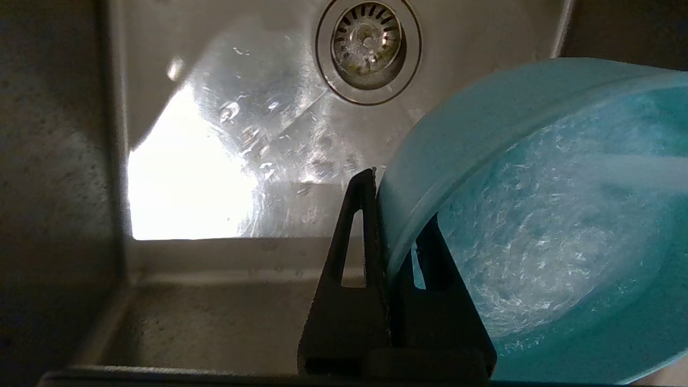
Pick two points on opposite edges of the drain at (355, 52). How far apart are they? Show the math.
Actual size ≈ 11.1 cm
Opposite edges: (316, 52), (420, 52)
Size in the image = 420 - 316 = 104 px
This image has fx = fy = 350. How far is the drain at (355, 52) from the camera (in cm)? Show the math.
Distance from the camera = focal length × actual size / size in the image = 350 × 11.1 / 104 = 37.4 cm
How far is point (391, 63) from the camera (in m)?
0.368
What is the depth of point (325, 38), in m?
0.342
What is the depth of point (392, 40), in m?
0.360
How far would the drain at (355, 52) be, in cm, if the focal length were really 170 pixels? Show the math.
Distance from the camera = focal length × actual size / size in the image = 170 × 11.1 / 104 = 18.1 cm
